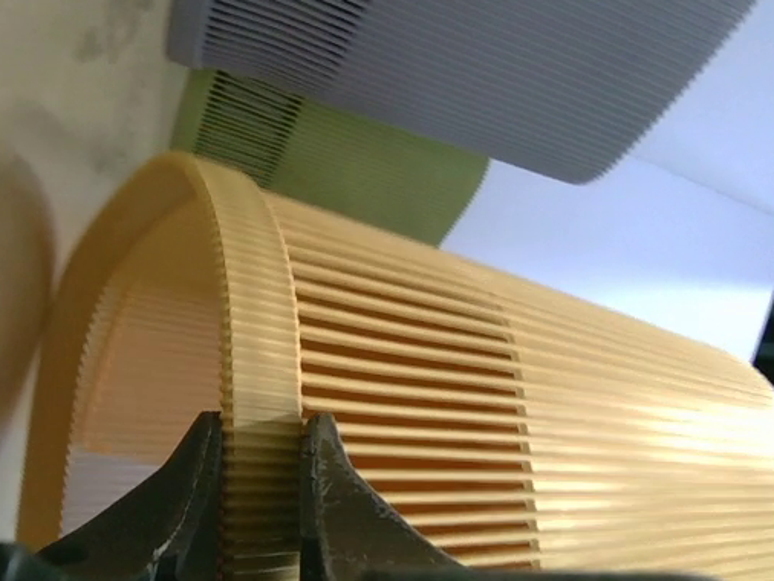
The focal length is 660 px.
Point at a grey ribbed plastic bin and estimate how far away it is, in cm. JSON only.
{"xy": [517, 48], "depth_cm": 37.3}
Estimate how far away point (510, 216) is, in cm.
94.0
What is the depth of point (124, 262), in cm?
22.5
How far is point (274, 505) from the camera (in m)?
0.125
